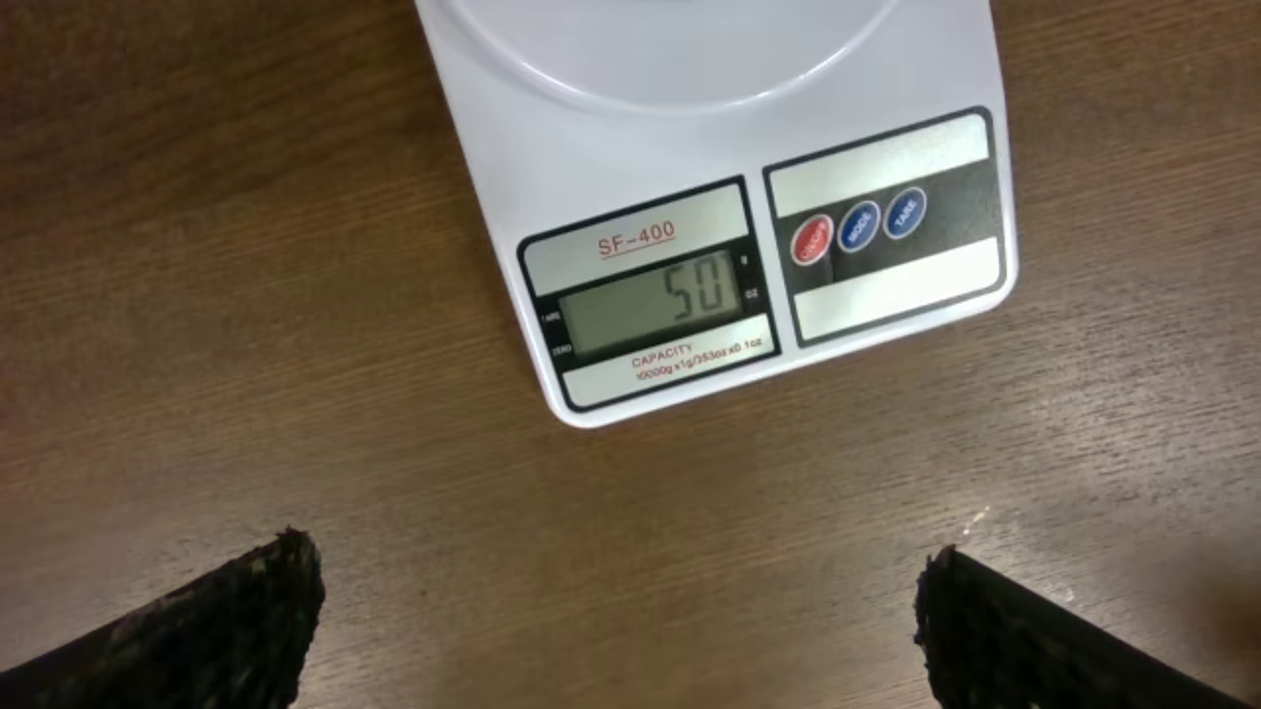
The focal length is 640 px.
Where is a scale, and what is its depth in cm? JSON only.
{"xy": [865, 217], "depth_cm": 18.9}
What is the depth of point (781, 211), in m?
0.187
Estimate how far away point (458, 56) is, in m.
0.172
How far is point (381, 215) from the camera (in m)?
0.201
